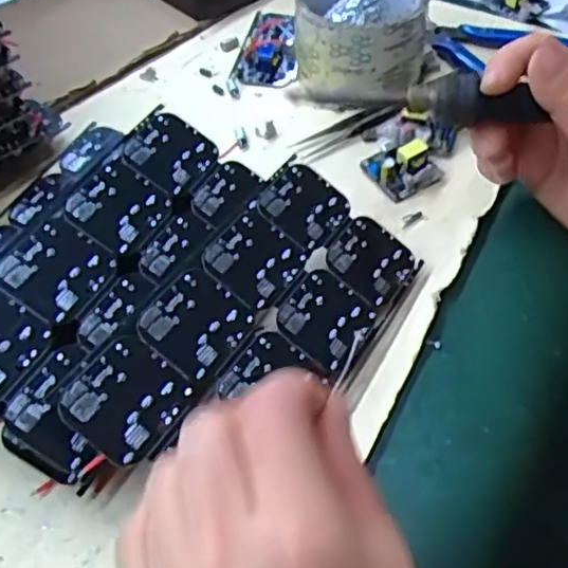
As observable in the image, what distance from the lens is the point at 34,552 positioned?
10.08 inches

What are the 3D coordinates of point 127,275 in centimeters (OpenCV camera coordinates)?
(-6.7, -0.4, 28.8)

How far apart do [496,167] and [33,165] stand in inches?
10.37

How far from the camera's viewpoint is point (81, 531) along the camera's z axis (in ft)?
0.85

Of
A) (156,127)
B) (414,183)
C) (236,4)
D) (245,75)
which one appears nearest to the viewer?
(156,127)

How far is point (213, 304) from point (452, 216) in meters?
0.14

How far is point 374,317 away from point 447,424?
5.5cm

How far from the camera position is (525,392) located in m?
0.29

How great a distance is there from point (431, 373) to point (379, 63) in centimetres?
19.2

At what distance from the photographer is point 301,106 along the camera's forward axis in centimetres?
41.6

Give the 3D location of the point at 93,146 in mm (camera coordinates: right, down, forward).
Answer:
(-106, -77, 369)

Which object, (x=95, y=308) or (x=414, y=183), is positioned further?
(x=414, y=183)

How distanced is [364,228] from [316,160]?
3.15 inches

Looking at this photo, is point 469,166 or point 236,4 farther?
point 236,4

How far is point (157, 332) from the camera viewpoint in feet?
0.87

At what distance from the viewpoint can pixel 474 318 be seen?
0.31 m

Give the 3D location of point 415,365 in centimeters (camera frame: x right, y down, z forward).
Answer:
(5.8, 3.5, 29.4)

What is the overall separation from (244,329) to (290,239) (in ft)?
0.17

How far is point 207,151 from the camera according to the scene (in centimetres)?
32.6

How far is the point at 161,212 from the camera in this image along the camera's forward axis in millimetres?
306

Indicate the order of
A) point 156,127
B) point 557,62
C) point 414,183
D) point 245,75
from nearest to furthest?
point 557,62 < point 156,127 < point 414,183 < point 245,75

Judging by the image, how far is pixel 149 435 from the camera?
247mm

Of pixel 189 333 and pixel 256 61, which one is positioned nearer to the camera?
pixel 189 333
